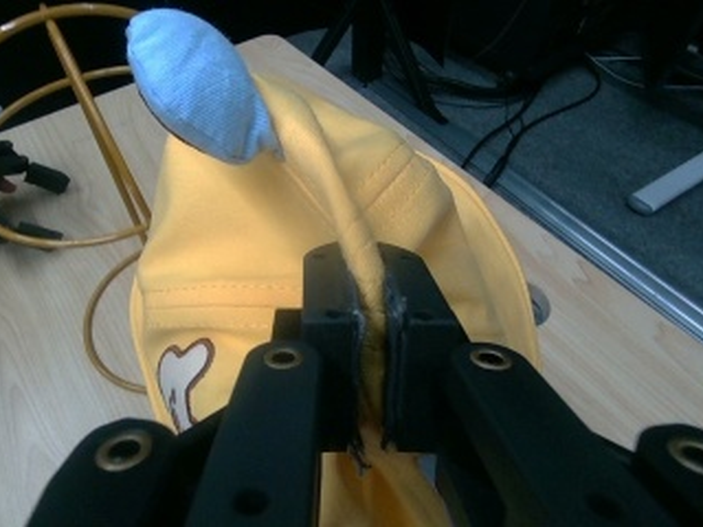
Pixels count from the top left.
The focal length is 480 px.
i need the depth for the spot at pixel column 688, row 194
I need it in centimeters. I'd estimate 138.3 centimeters.
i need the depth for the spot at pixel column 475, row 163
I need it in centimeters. I'd estimate 144.5 centimeters.
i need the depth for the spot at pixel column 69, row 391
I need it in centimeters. I'd estimate 36.4 centimeters.
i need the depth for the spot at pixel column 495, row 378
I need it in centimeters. I'd estimate 7.0 centimeters.
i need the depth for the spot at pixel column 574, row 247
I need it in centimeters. I'd estimate 125.6 centimeters.
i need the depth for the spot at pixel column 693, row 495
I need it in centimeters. I'd estimate 5.3 centimeters.
